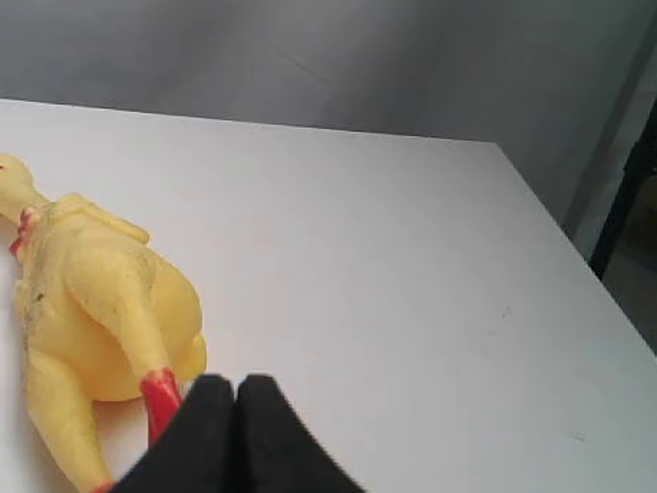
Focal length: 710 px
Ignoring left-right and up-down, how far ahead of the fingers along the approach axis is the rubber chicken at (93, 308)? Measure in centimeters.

18.5cm ahead.

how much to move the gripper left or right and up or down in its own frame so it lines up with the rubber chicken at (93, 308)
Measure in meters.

It's 0.057m to the left and 0.053m down in the gripper's frame.

